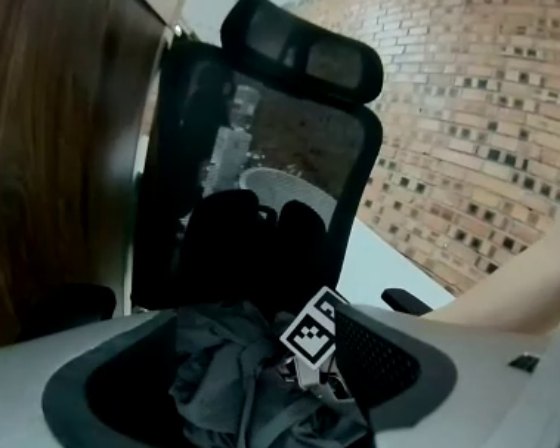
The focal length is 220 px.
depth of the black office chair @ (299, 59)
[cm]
It's about 40.5 centimeters away.
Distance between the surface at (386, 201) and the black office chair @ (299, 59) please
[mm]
roughly 969 millimeters
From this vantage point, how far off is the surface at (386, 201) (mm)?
Approximately 1175 millimeters.
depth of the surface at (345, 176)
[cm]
About 53.5 centimeters from the camera.
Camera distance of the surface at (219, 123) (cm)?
The depth is 40.4 centimeters.
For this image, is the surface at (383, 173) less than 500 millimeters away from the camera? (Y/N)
N
